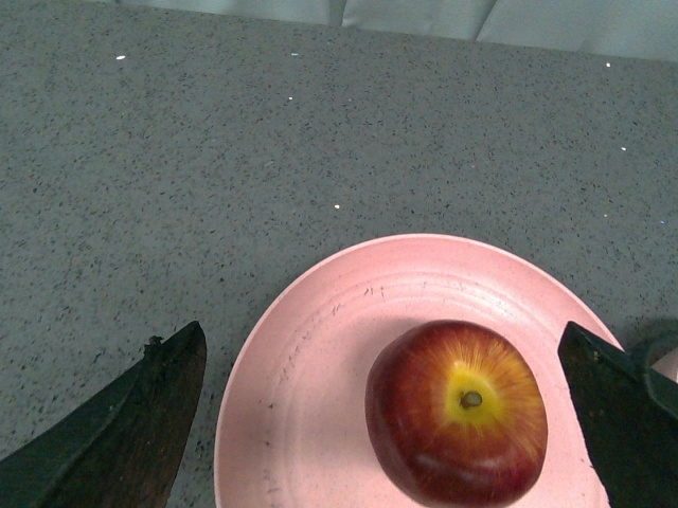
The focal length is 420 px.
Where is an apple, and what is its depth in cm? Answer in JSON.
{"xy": [456, 413], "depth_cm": 16.3}
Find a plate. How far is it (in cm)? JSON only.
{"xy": [292, 441], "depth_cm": 21.3}
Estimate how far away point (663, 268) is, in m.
0.299
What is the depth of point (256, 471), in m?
0.202
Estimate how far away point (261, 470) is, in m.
0.203
